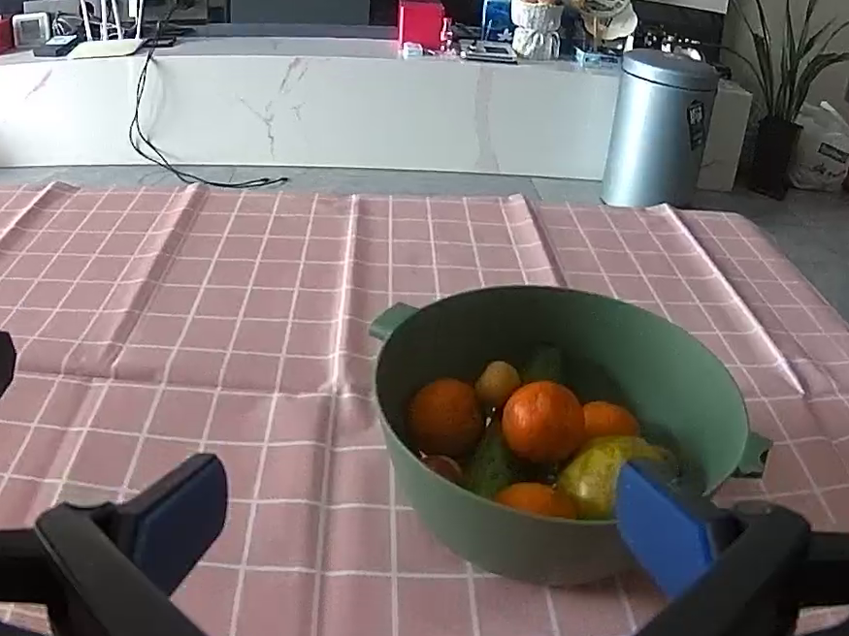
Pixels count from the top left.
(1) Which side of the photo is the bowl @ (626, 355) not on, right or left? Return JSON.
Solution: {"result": "left"}
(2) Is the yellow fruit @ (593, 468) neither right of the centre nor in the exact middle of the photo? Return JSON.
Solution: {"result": "no"}
